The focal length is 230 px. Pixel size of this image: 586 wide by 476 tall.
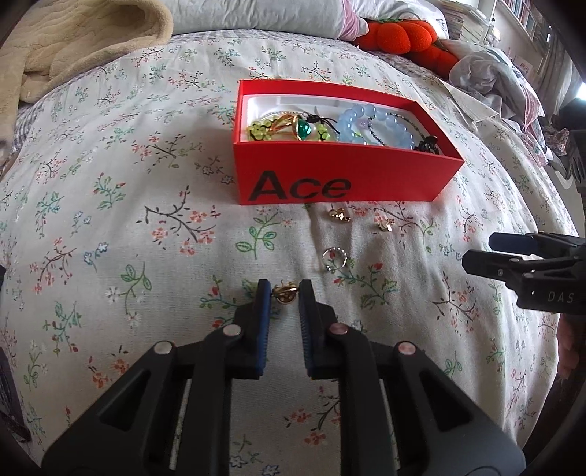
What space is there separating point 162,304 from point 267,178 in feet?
0.33

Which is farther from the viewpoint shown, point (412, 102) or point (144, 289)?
point (412, 102)

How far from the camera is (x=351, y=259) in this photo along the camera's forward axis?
147 millimetres

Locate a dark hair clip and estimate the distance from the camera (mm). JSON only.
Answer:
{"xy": [427, 143], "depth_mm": 144}

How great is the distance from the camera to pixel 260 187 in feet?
0.48

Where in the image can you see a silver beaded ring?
(335, 258)

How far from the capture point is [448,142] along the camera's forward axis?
5.71 inches

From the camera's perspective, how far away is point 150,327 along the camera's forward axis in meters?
0.10

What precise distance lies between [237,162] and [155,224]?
0.07 meters

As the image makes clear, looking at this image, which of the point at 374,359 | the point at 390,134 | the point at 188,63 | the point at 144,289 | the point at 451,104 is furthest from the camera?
the point at 451,104

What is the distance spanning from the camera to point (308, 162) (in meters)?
0.13

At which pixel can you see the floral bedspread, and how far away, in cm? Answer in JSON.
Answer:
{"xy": [147, 205], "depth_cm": 14.1}

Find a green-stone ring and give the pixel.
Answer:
(302, 128)

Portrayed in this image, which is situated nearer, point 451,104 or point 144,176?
point 144,176

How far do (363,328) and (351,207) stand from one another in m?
0.09

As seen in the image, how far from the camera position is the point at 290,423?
8.5 centimetres

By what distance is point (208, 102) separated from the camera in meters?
0.24

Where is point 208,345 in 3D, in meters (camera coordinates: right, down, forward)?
(-0.026, 0.040, 0.068)

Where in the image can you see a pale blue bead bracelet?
[366, 125]

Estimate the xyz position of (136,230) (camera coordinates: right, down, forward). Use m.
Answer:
(-0.099, 0.000, 0.129)

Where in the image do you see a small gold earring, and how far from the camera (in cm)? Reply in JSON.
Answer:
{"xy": [285, 293], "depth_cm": 12.2}

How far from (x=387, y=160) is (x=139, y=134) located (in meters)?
0.23

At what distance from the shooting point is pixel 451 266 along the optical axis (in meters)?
0.15
